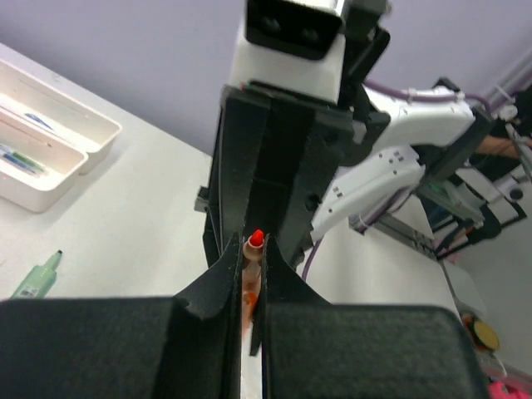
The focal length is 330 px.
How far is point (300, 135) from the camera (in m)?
0.170
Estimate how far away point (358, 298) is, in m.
0.660
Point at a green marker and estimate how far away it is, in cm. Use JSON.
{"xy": [39, 280], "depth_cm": 37.6}
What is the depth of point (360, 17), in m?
0.134
